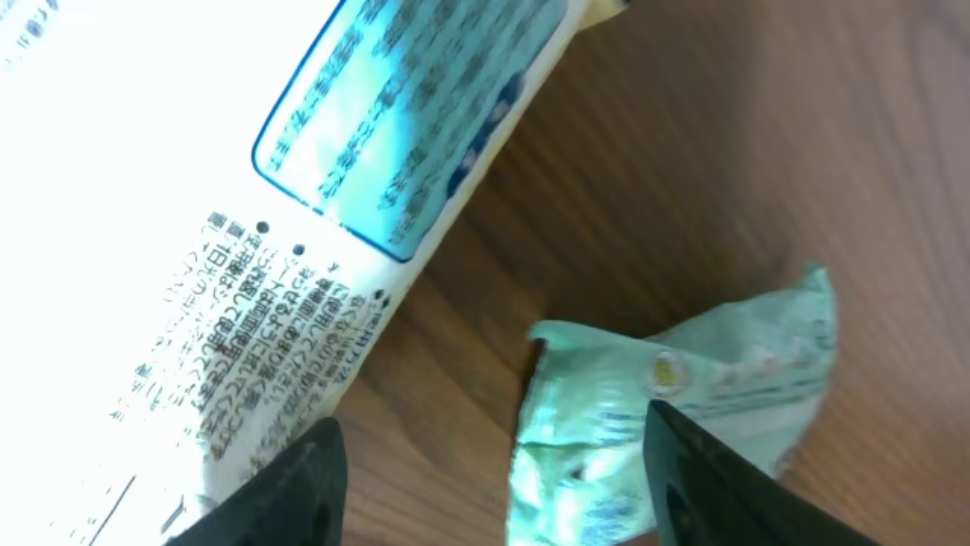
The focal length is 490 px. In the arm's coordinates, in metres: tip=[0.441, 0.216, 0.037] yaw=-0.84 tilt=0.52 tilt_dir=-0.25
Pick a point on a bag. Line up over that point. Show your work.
Bag: at (229, 199)
Where the gripper would land: (413, 378)
Error right in the picture ≈ -0.041 m
Error up in the picture ≈ 0.047 m
Picture right, in the arm's axes = (cos(yaw), sin(yaw)) = (cos(-0.84), sin(-0.84)) = (0.667, -0.745)
Picture up, in the arm's axes = (-sin(yaw), cos(yaw)) = (0.745, 0.667)
Move = error right × picture right + error up × picture up = -0.041 × (0.667, -0.745) + 0.047 × (0.745, 0.667) = (0.008, 0.062) m
Target = tip + move = (0.441, 0.216) + (0.008, 0.062) = (0.449, 0.278) m
Distance to move = √(0.008² + 0.062²) = 0.063 m
Lined up to begin with (within 0.02 m)? 0.063 ≥ 0.02, so no
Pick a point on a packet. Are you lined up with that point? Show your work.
Packet: at (682, 381)
Where the gripper would land: (413, 378)
Error right in the picture ≈ 0.071 m
Error up in the picture ≈ -0.003 m
Picture right, in the arm's axes = (cos(yaw), sin(yaw)) = (cos(-0.84), sin(-0.84)) = (0.667, -0.745)
Picture up, in the arm's axes = (-sin(yaw), cos(yaw)) = (0.745, 0.667)
Move = error right × picture right + error up × picture up = 0.071 × (0.667, -0.745) + (-0.003) × (0.745, 0.667) = (0.045, -0.055) m
Target = tip + move = (0.441, 0.216) + (0.045, -0.055) = (0.486, 0.161) m
Distance to move = √(0.045² + (-0.055)²) = 0.071 m
Lined up (within 0.02 m)? 0.071 ≥ 0.02, so no
